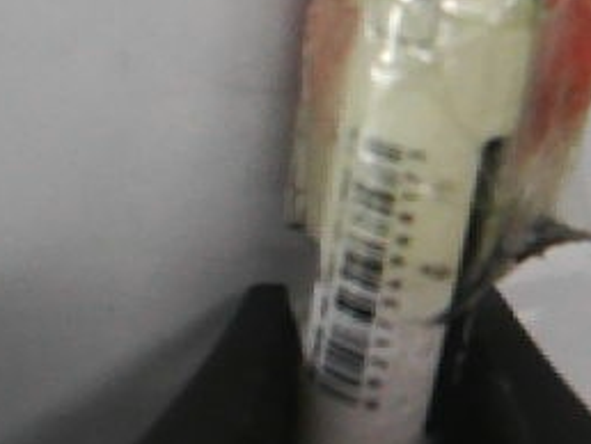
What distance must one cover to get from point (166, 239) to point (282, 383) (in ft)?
0.11

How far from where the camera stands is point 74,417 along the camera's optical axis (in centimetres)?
13.6

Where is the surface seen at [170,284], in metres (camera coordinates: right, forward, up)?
(-0.014, 0.129, -0.007)

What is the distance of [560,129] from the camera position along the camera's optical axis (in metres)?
0.10

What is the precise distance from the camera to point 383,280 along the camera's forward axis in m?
0.10

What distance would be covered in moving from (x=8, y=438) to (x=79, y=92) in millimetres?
44

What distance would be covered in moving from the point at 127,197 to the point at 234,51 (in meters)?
0.02

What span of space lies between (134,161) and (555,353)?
2.39 inches

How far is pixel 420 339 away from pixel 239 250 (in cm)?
3.6

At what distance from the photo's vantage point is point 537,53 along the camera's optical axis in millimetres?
89

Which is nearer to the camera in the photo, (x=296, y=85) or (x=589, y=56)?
(x=589, y=56)

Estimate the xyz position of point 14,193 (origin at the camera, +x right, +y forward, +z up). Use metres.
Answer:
(-0.029, 0.120, 0.003)

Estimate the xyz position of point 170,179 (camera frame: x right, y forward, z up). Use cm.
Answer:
(-1.3, 12.2, 0.5)

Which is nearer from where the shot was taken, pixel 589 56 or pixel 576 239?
pixel 589 56

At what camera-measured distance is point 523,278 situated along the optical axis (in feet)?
0.46

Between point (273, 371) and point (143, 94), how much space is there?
0.04 metres

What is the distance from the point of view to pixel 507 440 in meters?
0.09

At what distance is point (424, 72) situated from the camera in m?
0.09

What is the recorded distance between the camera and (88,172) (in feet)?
0.39

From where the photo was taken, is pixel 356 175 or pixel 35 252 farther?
pixel 35 252

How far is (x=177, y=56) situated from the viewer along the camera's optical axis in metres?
0.12
